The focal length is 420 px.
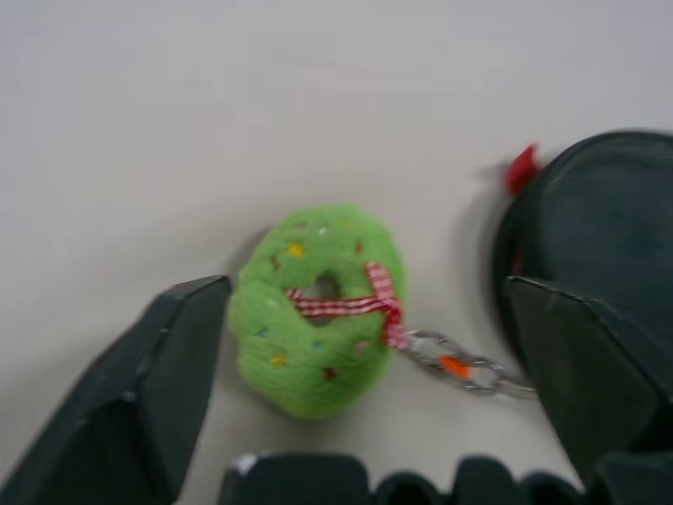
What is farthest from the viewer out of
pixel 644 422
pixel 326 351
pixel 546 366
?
pixel 326 351

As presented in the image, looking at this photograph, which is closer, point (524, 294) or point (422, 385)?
point (524, 294)

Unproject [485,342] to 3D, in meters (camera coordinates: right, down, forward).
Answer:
(0.053, 0.032, 0.150)

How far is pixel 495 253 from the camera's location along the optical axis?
16.9 cm

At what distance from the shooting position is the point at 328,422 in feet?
0.447

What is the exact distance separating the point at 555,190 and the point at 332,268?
0.101m

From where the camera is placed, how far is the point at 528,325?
9.4cm

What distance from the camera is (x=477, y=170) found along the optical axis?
0.607 feet

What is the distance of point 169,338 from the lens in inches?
2.65

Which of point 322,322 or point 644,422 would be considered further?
point 322,322

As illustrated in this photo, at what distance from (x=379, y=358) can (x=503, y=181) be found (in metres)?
0.104

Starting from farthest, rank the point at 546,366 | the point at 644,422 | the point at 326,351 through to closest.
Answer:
the point at 326,351 > the point at 546,366 > the point at 644,422

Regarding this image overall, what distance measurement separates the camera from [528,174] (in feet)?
0.580

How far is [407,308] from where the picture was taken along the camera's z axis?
15.5 cm

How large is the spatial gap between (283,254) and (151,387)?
0.266ft

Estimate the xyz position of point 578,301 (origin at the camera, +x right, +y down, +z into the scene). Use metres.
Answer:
(0.045, 0.009, 0.076)

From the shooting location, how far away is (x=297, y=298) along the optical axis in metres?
0.137

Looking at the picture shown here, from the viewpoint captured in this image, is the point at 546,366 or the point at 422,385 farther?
the point at 422,385

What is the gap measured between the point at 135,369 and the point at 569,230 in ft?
0.534

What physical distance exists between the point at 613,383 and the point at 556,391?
0.054 feet

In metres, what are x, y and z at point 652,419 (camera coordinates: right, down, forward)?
(0.046, 0.024, 0.060)

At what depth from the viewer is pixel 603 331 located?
0.069 metres
